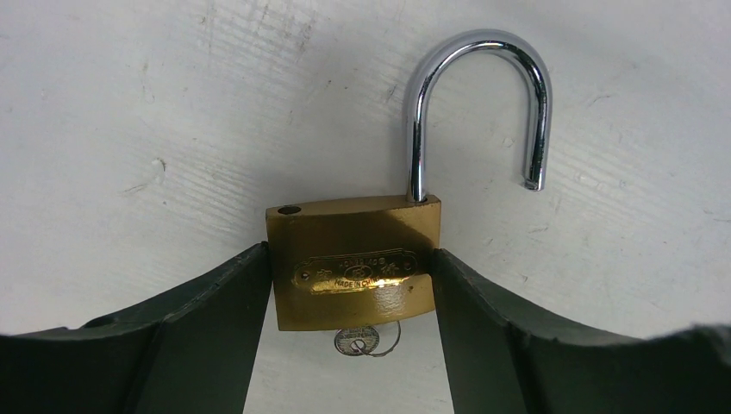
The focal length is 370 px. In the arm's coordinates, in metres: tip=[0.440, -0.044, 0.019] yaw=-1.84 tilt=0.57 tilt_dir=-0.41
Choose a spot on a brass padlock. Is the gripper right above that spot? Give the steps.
Brass padlock: at (355, 250)
Going straight down, the gripper lands at: (350, 253)
Offset right in the image ~ 0.002 m
Offset up in the image ~ 0.005 m
Image right, in the arm's axes = (cos(yaw), sin(yaw)) = (cos(-1.84), sin(-1.84)) = (-0.266, -0.964)
Image up, in the arm's axes = (-sin(yaw), cos(yaw)) = (0.964, -0.266)
Move = offset right * image right + offset up * image up = 0.002 * (-0.266, -0.964) + 0.005 * (0.964, -0.266) = (0.004, -0.003) m
Target = tip + move = (0.440, -0.044) + (0.004, -0.003) = (0.444, -0.047) m
Distance to move = sqrt(0.004**2 + (-0.003)**2) = 0.005 m
Lined up (within 0.02 m)? 0.005 < 0.02, so yes
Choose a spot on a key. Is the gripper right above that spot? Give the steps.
Key: at (362, 341)
Going straight down, the gripper lands at: (350, 253)
Offset right in the image ~ 0.005 m
Offset up in the image ~ -0.048 m
Image right, in the arm's axes = (cos(yaw), sin(yaw)) = (cos(-1.84), sin(-1.84)) = (-0.266, -0.964)
Image up, in the arm's axes = (-sin(yaw), cos(yaw)) = (0.964, -0.266)
Move = offset right * image right + offset up * image up = 0.005 * (-0.266, -0.964) + (-0.048) * (0.964, -0.266) = (-0.048, 0.008) m
Target = tip + move = (0.440, -0.044) + (-0.048, 0.008) = (0.392, -0.036) m
Distance to move = sqrt((-0.048)**2 + 0.008**2) = 0.049 m
Lined up (within 0.02 m)? 0.049 >= 0.02, so no
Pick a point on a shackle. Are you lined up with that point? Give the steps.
Shackle: at (417, 129)
Going straight down, the gripper lands at: (350, 253)
Offset right in the image ~ 0.026 m
Offset up in the image ~ 0.049 m
Image right, in the arm's axes = (cos(yaw), sin(yaw)) = (cos(-1.84), sin(-1.84)) = (-0.266, -0.964)
Image up, in the arm's axes = (-sin(yaw), cos(yaw)) = (0.964, -0.266)
Move = offset right * image right + offset up * image up = 0.026 * (-0.266, -0.964) + 0.049 * (0.964, -0.266) = (0.040, -0.038) m
Target = tip + move = (0.440, -0.044) + (0.040, -0.038) = (0.480, -0.082) m
Distance to move = sqrt(0.040**2 + (-0.038)**2) = 0.055 m
Lined up (within 0.02 m)? 0.055 >= 0.02, so no
